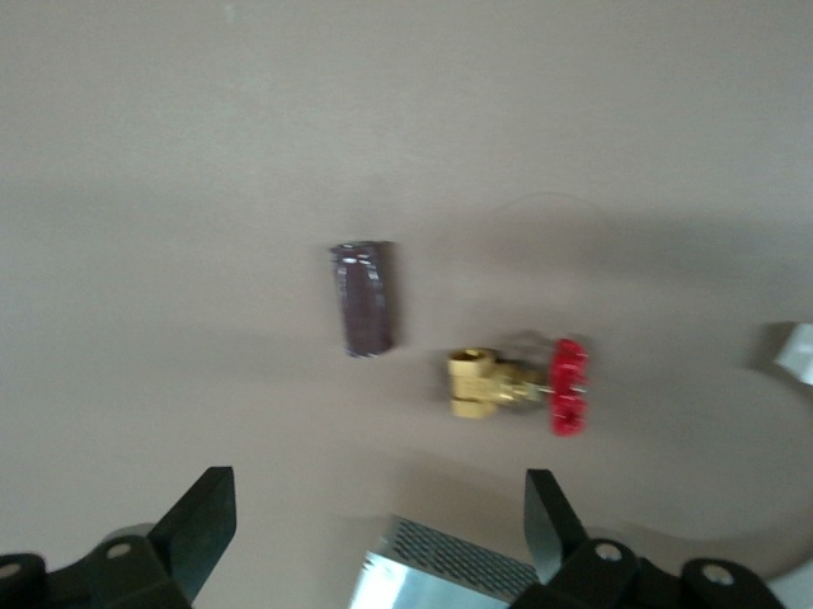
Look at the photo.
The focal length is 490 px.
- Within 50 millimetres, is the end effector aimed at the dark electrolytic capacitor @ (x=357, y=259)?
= No
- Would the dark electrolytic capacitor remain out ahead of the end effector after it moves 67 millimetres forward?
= Yes
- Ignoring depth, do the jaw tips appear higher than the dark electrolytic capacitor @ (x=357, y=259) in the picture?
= No
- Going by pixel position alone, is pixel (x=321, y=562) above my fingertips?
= No
